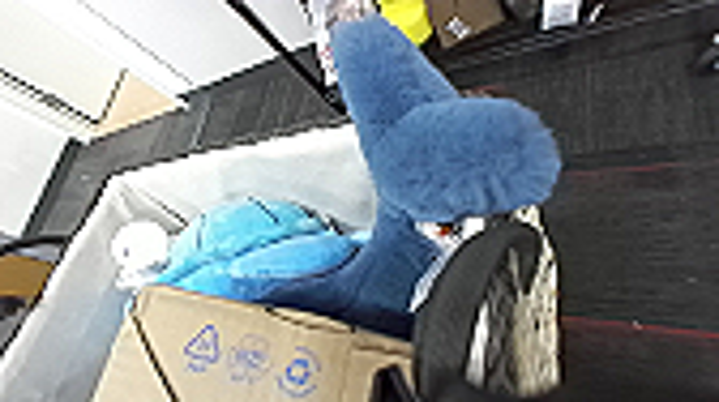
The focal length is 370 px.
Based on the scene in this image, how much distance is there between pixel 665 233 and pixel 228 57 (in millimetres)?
1604

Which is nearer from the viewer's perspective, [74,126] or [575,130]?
[575,130]

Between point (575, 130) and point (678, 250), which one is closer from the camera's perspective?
point (678, 250)

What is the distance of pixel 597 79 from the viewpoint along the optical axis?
89.4 cm

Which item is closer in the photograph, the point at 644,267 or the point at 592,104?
the point at 644,267

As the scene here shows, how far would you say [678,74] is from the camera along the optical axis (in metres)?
0.799

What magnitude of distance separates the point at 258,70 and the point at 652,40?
4.525ft

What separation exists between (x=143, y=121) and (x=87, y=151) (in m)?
0.718

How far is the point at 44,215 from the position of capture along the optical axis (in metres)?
2.610

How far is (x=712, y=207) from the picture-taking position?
687mm

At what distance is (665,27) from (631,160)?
0.341m

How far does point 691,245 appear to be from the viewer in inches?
26.93

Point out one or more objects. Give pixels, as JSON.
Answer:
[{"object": "blue plush toy", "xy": [451, 151]}, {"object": "basket", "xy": [537, 322]}]

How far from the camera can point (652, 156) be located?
0.771 meters

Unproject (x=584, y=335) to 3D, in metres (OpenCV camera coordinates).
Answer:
(0.457, 0.256, 0.723)

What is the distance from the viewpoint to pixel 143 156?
6.943ft

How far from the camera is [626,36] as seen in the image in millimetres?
891

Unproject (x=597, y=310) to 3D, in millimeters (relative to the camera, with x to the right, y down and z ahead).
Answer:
(485, 207, 727)
